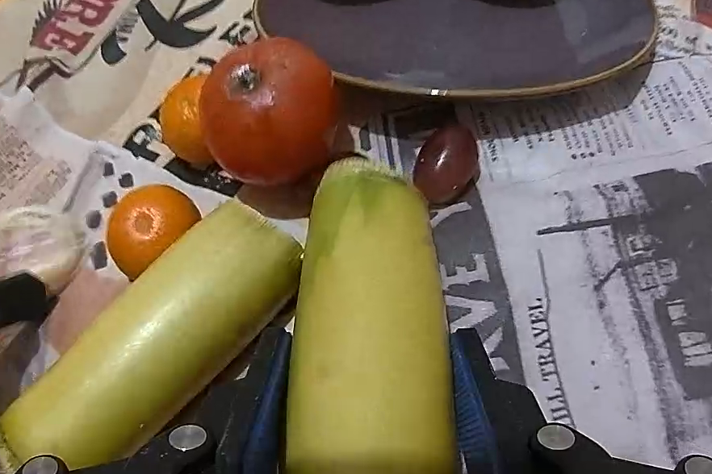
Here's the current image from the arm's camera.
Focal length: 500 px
Grasp planning: width of the tomato? Tell me briefly. In reality, the tomato is 0.047 metres wide.
What's the z-distance of the purple plate from the camera? Answer in a sentence. Seen from the camera, the purple plate lies at a depth of 0.211 metres.
Roughly how far is the dark grape-like fruit located at column 446, row 165 from the purple plate located at column 462, row 36 in the actual scene? Answer in a sentence. The 3D distance between the dark grape-like fruit and the purple plate comes to 0.084 metres.
